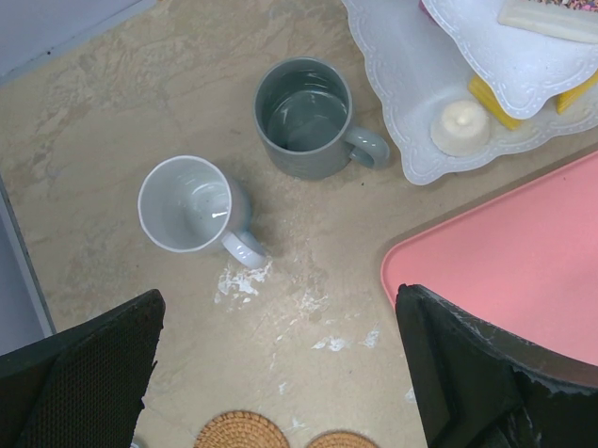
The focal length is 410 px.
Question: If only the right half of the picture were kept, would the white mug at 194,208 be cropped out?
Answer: yes

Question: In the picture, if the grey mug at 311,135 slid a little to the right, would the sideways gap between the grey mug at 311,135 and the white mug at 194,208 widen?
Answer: yes

